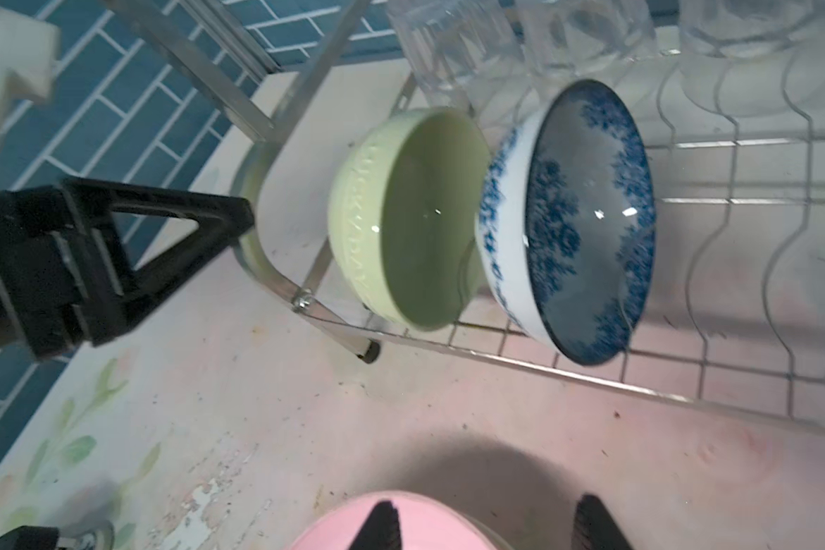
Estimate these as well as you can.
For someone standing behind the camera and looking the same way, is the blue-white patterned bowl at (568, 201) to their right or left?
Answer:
right
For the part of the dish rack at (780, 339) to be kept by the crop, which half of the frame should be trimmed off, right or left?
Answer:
left
